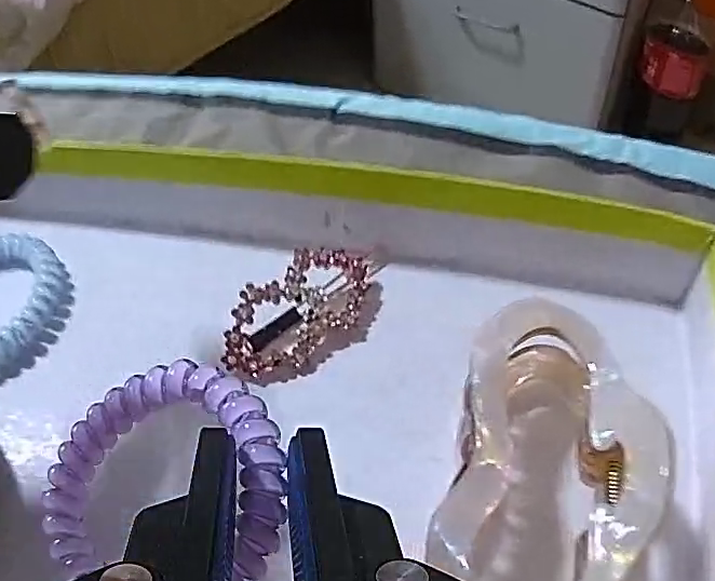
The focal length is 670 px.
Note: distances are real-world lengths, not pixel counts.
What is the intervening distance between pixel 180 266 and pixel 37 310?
1.86 inches

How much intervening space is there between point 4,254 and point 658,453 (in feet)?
0.657

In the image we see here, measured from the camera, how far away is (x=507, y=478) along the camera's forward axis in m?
0.128

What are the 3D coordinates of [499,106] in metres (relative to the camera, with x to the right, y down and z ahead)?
(0.220, -0.275, 0.967)

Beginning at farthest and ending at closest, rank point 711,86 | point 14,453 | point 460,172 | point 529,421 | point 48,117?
point 711,86 > point 48,117 > point 460,172 > point 14,453 > point 529,421

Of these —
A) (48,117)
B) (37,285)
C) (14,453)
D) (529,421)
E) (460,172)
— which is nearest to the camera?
(529,421)

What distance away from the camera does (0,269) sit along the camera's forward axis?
0.201m

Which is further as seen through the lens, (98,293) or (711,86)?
(711,86)

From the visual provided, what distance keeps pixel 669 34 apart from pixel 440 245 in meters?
0.831

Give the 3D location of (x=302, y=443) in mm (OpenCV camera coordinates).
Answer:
(-9, 26, 109)

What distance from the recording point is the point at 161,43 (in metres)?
0.701

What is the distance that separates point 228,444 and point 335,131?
6.23 inches

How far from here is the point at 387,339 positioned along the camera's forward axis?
0.188m

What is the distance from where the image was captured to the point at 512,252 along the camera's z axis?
0.195m

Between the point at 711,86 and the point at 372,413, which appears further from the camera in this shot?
the point at 711,86

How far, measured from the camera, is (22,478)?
6.16 inches

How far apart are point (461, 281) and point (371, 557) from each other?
127 mm

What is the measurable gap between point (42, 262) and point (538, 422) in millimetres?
156

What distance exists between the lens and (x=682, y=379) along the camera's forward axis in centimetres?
18.2

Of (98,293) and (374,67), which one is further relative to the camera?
(374,67)

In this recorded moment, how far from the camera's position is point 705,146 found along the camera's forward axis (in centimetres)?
100.0

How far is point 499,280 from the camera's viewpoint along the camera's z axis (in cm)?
20.1

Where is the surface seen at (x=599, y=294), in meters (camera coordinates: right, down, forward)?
(0.076, 0.001, 0.198)
